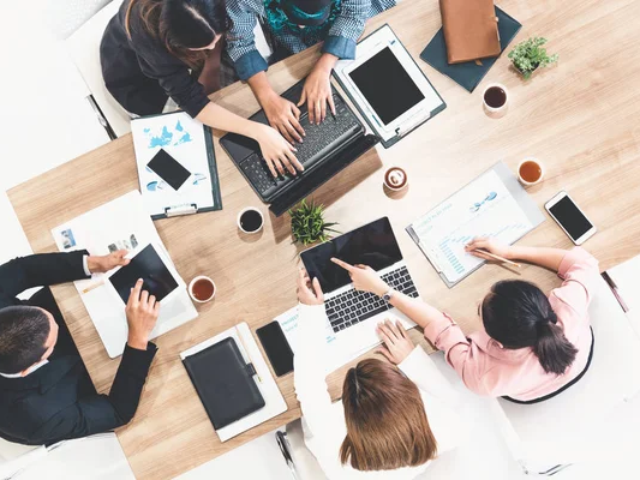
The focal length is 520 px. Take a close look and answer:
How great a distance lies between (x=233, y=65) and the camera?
183cm

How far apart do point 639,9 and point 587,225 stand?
29.4 inches

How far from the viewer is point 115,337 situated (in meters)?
1.60

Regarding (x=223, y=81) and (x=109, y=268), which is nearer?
(x=109, y=268)

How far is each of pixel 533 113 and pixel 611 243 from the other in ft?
1.57

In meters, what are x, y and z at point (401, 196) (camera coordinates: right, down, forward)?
(0.26, -0.14, 1.66)

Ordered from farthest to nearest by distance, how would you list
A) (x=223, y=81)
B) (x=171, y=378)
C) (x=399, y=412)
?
(x=223, y=81) > (x=171, y=378) > (x=399, y=412)

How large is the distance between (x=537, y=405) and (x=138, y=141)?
1.48m

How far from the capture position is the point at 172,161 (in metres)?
1.65

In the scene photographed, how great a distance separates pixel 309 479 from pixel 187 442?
41 cm

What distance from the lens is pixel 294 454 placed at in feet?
5.63

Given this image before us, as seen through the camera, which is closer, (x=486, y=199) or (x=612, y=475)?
(x=486, y=199)

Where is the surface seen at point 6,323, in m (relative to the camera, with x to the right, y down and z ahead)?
(-0.88, 0.23, 1.48)

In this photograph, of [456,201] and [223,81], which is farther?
[223,81]

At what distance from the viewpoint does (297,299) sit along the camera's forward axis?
5.32ft

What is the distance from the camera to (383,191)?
5.47ft

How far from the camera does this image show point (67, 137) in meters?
2.56

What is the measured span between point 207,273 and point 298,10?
2.97ft

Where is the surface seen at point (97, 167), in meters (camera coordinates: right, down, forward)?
(-0.70, -0.23, 1.66)

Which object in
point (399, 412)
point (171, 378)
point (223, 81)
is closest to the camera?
point (399, 412)

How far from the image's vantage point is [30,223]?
1.65 meters

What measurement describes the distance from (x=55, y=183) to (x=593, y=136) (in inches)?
67.6

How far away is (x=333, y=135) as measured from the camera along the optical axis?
63.9 inches
